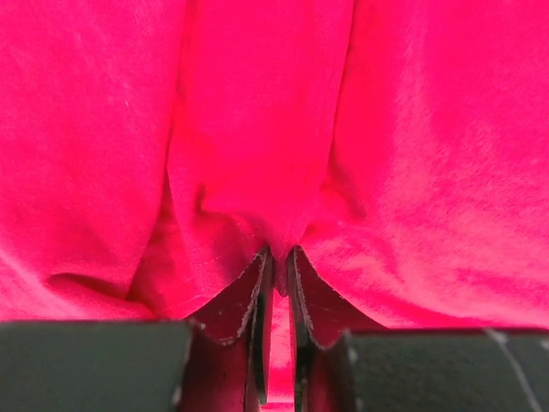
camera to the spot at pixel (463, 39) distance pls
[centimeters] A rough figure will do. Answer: 11cm
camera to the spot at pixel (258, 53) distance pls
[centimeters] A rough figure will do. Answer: 12cm
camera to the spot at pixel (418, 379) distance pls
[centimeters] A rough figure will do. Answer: 3cm
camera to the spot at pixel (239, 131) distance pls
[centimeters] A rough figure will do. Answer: 13cm
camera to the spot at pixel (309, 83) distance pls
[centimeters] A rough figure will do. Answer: 12cm
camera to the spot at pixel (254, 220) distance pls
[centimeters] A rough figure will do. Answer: 14cm
